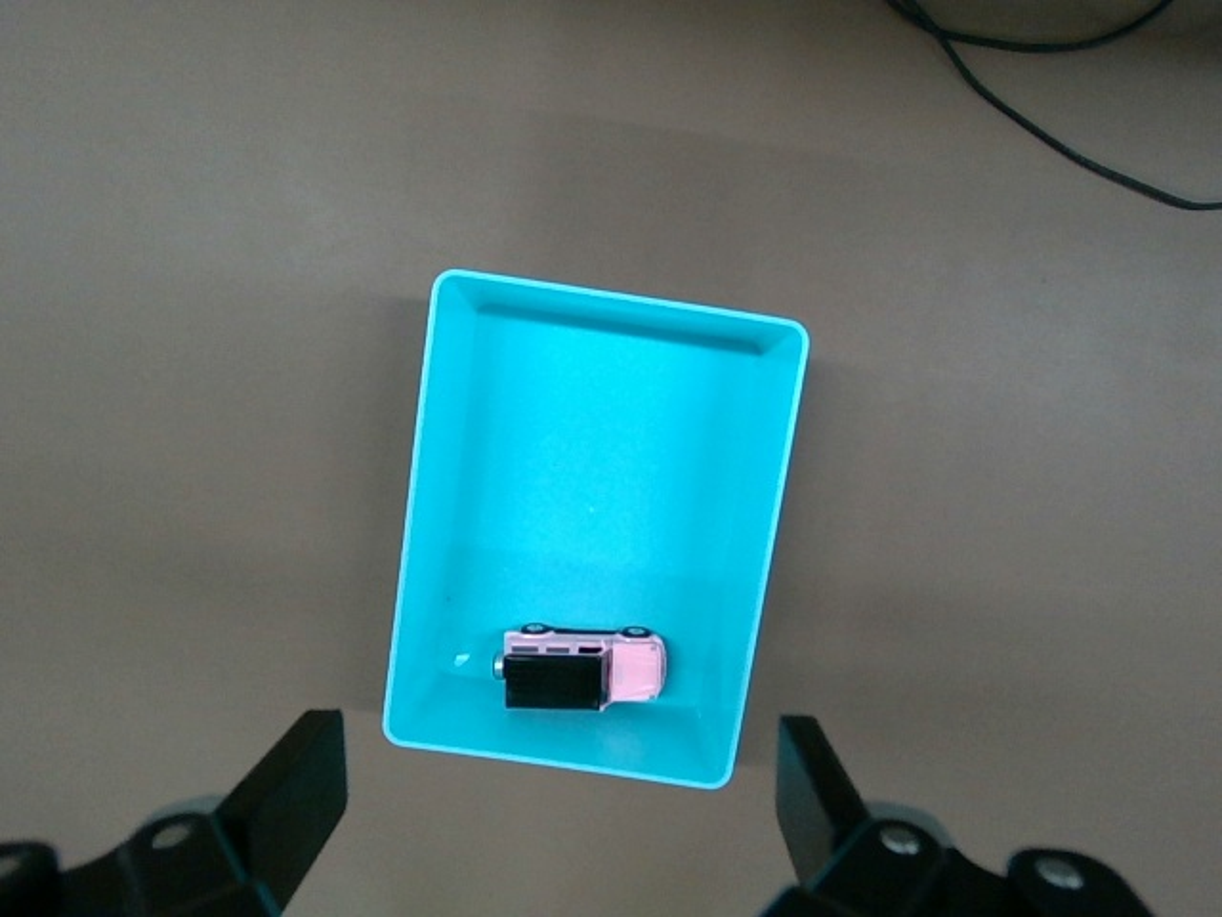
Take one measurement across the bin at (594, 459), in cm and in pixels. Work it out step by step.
Actual size ≈ 24.1 cm
Edge pixels: (406, 505), (771, 557)
Size in the image = √((771 − 406)² + (557 − 505)²) = 369 px
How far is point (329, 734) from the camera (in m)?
0.143
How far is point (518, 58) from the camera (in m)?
0.545
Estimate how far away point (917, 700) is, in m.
0.598
